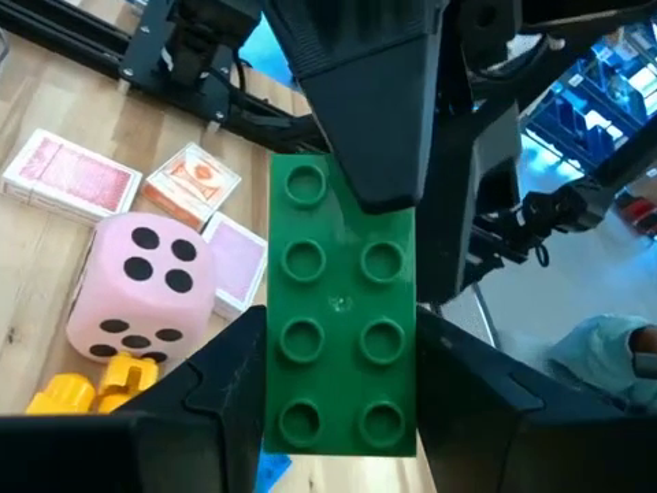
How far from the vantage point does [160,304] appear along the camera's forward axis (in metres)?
0.255

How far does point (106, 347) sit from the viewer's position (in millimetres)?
270

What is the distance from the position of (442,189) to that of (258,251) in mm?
310

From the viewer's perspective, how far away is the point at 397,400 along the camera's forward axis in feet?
0.297

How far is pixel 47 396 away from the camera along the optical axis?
0.234 m

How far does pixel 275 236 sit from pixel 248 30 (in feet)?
1.421

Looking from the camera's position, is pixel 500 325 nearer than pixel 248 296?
No

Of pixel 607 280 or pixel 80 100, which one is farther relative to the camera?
pixel 607 280

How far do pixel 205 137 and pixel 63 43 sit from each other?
6.83 inches

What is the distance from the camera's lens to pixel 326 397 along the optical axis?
3.55 inches

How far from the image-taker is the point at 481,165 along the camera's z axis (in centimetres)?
14.8

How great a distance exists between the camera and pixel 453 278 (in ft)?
0.369

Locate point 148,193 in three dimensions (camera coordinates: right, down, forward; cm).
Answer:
(-16.6, -4.9, 39.9)

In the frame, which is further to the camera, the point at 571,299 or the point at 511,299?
the point at 571,299

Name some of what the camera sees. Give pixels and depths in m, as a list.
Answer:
- pink die [143, 280]: 0.256 m
- green block [340, 260]: 0.093 m

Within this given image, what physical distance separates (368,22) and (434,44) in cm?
1.5

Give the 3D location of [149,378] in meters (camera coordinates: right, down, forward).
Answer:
(-0.115, 0.085, 0.275)

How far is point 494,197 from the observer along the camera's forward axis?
8.00 inches
